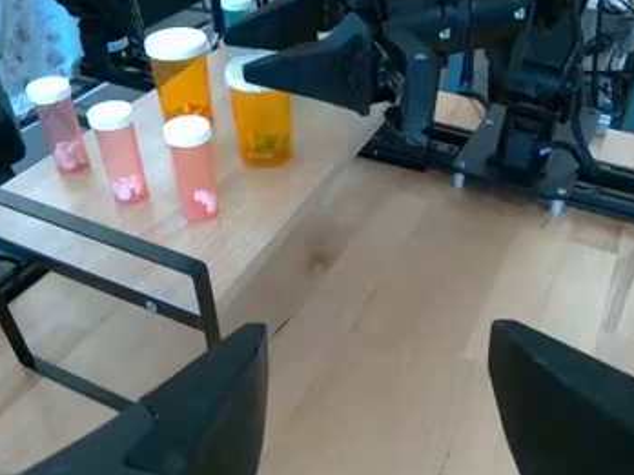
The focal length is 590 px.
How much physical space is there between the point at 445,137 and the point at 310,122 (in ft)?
0.938

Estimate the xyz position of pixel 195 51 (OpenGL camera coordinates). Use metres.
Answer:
(-0.086, 0.133, -0.428)

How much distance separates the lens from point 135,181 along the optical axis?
15.14 inches

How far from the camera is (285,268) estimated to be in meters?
0.551

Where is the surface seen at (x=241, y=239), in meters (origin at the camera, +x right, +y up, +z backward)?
(-0.045, -0.001, -0.357)

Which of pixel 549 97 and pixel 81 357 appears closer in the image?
pixel 81 357

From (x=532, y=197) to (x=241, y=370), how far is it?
1.914ft

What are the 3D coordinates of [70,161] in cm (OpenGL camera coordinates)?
(-17.0, 5.3, -41.2)

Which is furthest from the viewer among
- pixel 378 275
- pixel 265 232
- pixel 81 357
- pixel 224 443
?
pixel 378 275

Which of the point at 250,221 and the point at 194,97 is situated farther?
the point at 194,97

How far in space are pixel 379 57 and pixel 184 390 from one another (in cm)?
32.6

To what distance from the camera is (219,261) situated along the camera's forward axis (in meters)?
0.342

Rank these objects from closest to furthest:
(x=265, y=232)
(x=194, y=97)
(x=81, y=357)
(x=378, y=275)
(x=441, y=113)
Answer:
1. (x=265, y=232)
2. (x=194, y=97)
3. (x=81, y=357)
4. (x=378, y=275)
5. (x=441, y=113)

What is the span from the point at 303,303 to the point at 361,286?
0.056 m

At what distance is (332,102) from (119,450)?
340 millimetres

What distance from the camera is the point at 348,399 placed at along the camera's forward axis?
0.438 m

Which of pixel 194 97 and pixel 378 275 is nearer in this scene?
pixel 194 97

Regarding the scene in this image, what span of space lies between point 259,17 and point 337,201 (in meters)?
0.258

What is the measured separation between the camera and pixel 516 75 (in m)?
0.565

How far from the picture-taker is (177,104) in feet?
1.454

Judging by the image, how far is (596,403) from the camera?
0.235 feet

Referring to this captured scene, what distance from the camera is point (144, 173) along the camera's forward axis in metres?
0.413

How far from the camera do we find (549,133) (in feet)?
1.991
